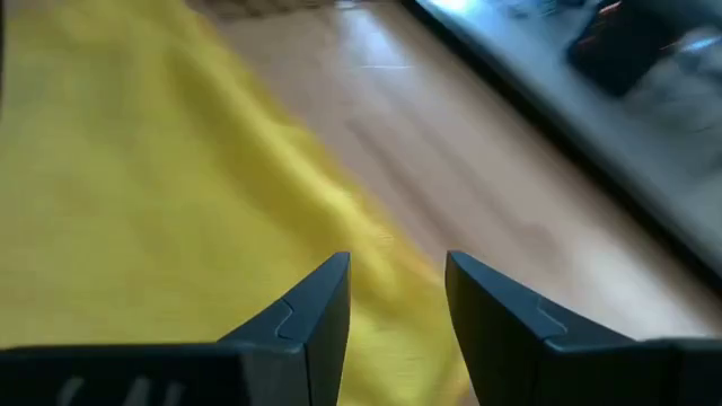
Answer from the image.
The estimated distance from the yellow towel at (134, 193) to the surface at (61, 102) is 3 inches.
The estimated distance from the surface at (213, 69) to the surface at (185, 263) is 6 inches.
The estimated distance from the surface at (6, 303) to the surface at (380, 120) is 8 inches.
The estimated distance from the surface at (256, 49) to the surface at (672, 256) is 13 inches.
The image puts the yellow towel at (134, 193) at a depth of 7 inches.
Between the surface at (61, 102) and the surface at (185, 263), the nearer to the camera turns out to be the surface at (185, 263).
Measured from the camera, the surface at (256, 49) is 11 inches away.
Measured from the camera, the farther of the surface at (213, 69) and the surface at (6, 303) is the surface at (213, 69).
